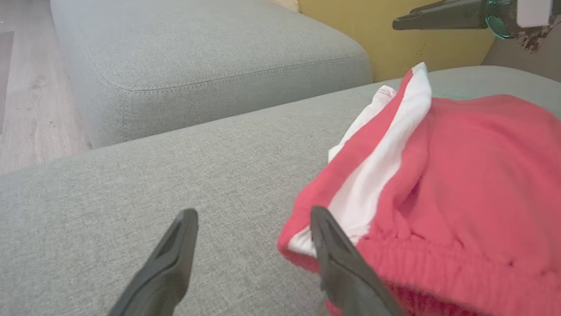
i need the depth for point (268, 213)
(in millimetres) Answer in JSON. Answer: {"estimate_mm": 178}
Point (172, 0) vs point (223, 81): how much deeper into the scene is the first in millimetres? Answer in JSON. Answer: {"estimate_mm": 215}
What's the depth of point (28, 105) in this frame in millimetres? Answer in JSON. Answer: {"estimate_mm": 952}
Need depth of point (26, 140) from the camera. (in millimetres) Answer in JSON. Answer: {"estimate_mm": 800}
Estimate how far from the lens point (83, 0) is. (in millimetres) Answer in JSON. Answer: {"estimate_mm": 708}
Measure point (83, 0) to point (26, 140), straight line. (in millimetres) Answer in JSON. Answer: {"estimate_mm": 442}
